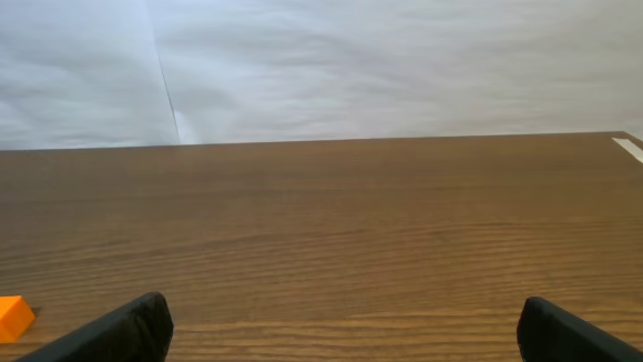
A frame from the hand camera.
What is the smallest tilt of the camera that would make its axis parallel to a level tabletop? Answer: 30°
